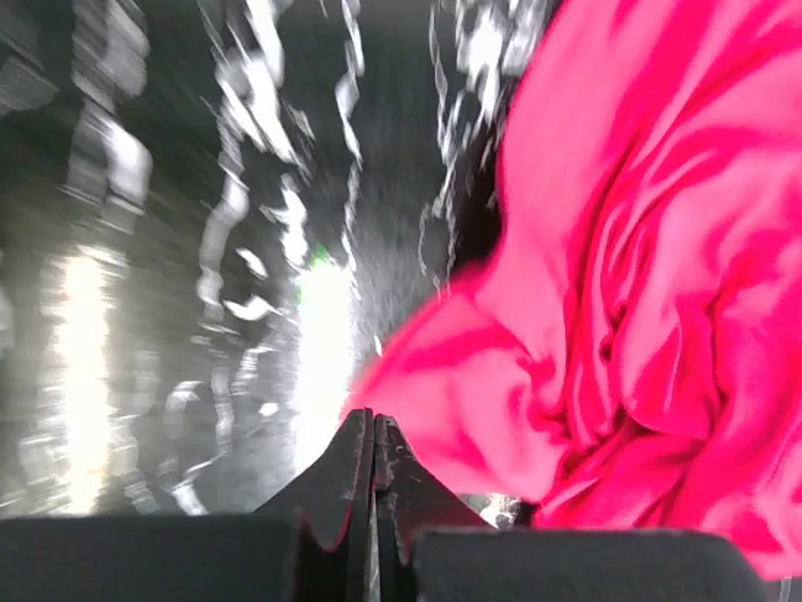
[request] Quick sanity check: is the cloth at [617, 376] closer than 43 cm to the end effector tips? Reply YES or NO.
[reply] YES
